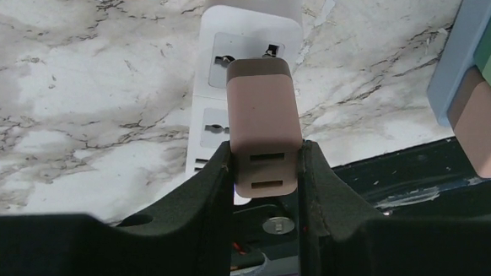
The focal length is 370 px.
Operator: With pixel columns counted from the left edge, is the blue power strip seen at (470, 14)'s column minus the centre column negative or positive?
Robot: Positive
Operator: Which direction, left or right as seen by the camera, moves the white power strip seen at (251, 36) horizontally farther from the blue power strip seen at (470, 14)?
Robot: Left
